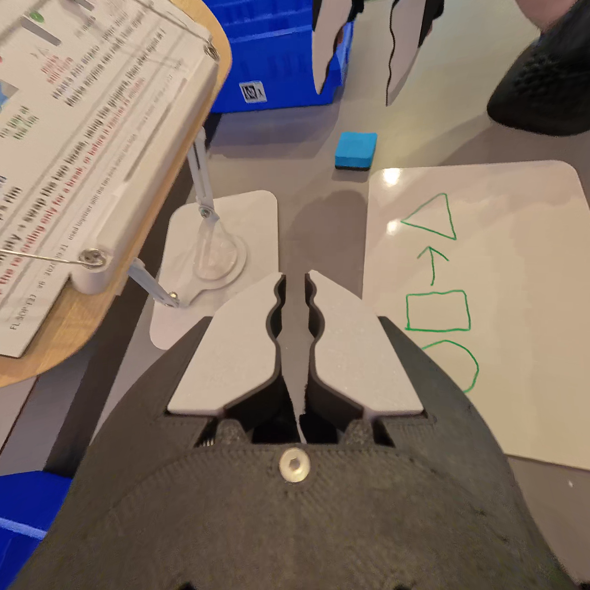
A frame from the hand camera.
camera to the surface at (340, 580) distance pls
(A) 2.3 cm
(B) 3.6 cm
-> (B) 3.6 cm
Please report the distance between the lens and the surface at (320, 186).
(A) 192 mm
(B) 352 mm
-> (B) 352 mm
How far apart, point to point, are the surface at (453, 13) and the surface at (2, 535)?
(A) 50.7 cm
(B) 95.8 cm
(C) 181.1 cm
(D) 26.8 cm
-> (B) 95.8 cm
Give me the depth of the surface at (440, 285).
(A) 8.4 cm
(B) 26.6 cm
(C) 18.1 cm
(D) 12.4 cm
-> (B) 26.6 cm
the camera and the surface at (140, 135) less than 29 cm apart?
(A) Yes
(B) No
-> (A) Yes
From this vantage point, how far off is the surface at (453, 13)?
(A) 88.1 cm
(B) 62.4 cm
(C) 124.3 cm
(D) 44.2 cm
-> (D) 44.2 cm
